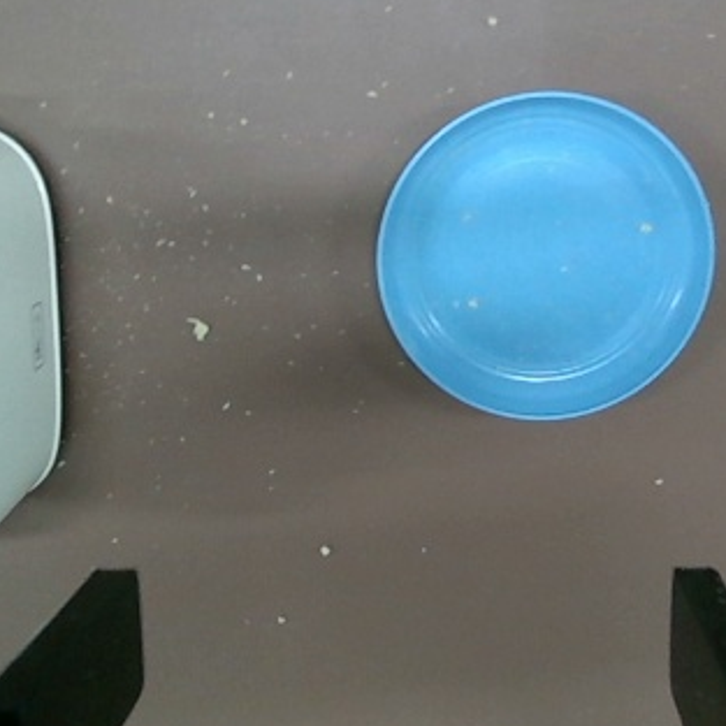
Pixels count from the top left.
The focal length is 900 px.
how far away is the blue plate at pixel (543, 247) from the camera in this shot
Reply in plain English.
Estimated at 0.545 m.

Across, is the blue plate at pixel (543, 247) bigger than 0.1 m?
Yes

